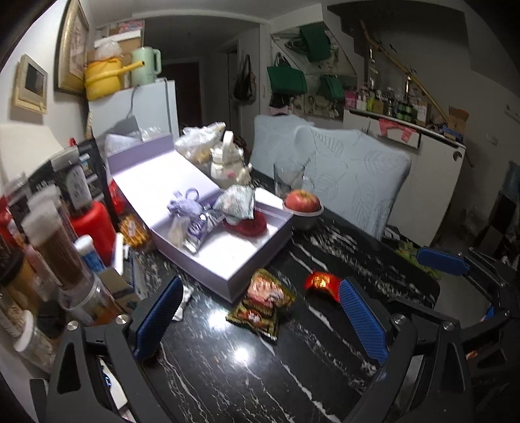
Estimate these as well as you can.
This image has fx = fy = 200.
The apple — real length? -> 8.0 centimetres.
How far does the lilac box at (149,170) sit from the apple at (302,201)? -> 40.7 centimetres.
